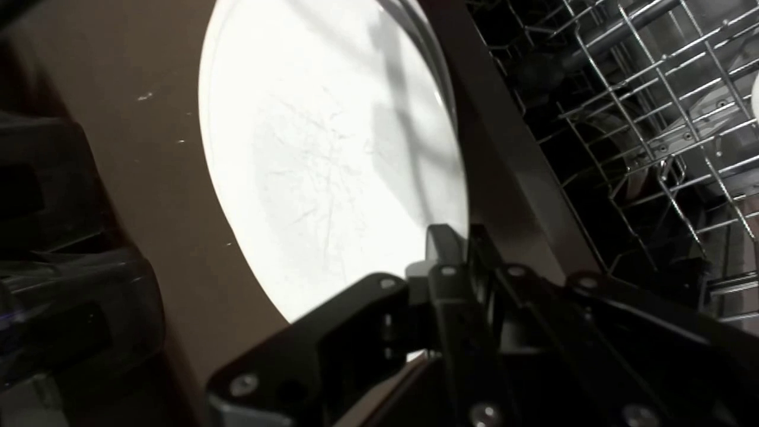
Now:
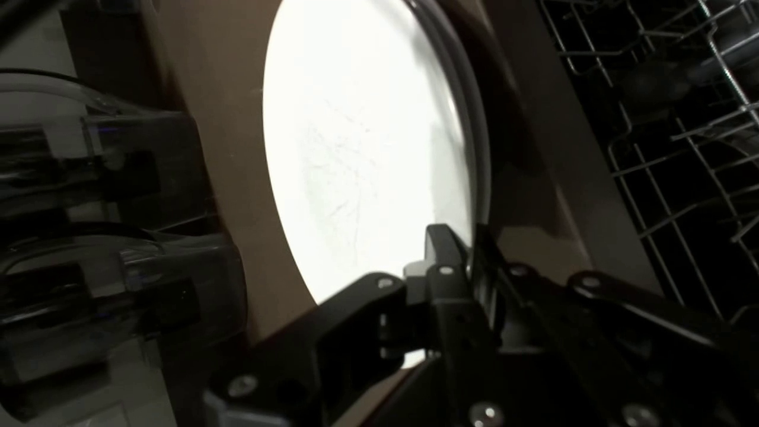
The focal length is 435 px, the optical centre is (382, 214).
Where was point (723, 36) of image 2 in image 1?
[587, 31]
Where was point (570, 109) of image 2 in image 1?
[497, 86]
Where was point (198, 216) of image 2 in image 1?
[94, 233]
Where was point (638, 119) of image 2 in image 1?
[528, 103]
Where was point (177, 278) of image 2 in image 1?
[78, 302]
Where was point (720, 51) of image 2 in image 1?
[585, 44]
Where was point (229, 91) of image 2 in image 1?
[128, 90]
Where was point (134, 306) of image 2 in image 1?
[28, 340]
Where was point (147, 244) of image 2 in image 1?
[39, 267]
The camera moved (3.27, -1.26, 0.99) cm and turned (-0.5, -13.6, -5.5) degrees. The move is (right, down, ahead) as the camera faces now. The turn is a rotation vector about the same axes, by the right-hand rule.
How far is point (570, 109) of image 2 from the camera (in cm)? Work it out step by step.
In image 1: (497, 86)
Lens distortion: small
Without the rotation = (497, 86) rotated by (0.5, 13.6, 5.5) degrees = (632, 87)
Parallax in x = 632 - 570 = 62 px
Pixels from centre = 632 - 382 = 250 px
Depth = (focal length * move right - pixels from centre * move ahead) / parallax = (435 * 3.27 - 250 * 0.99) / 62 = (1422.45 - 247.5) / 62 = 1174.95 / 62 = 19.0 cm
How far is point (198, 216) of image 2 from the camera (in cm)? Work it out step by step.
In image 1: (94, 233)
Lens distortion: small
Without the rotation = (94, 233) rotated by (0.5, 13.6, 5.5) degrees = (224, 207)
Parallax in x = 224 - 198 = 26 px
Pixels from centre = 224 - 382 = -158 px
Depth = (focal length * move right - pixels from centre * move ahead) / parallax = (435 * 3.27 - (-158) * 0.99) / 26 = (1422.45 - (-156.42)) / 26 = 1578.87 / 26 = 60.7 cm
